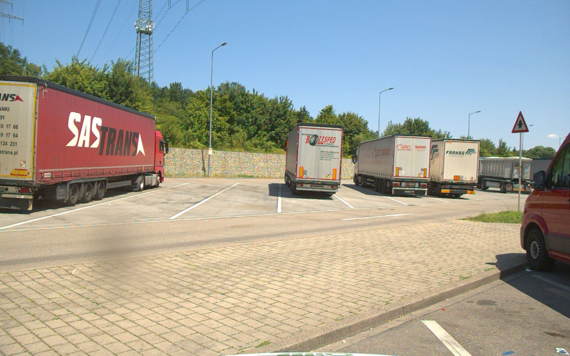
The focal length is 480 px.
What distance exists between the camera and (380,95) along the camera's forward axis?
69.1m

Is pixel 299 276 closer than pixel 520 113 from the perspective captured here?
Yes

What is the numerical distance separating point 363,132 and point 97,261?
6756 cm

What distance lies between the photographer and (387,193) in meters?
34.2

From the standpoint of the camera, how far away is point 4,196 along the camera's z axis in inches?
580

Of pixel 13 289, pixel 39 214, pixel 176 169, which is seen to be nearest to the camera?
pixel 13 289

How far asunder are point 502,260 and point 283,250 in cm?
382

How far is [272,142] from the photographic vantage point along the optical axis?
59858 millimetres

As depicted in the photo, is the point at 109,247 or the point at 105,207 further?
the point at 105,207

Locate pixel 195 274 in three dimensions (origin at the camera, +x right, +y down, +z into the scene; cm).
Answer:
(-127, 129, 648)

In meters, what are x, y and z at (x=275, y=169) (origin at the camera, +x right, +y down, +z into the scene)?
(-1.62, -0.65, 55.41)

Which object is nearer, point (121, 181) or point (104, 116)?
point (104, 116)

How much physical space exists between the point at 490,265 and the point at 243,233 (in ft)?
19.3

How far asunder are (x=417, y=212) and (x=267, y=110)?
137 ft

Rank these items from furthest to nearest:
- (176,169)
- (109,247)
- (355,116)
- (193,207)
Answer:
(355,116) → (176,169) → (193,207) → (109,247)

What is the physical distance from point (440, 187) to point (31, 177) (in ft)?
87.1

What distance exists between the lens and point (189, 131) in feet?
164

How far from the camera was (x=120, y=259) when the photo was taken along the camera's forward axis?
23.8 feet

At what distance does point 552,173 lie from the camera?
25.6 ft

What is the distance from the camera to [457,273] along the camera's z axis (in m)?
7.19

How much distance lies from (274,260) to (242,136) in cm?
4890

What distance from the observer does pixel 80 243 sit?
978 cm

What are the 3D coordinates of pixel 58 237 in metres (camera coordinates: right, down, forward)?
(-5.15, 1.33, 10.67)
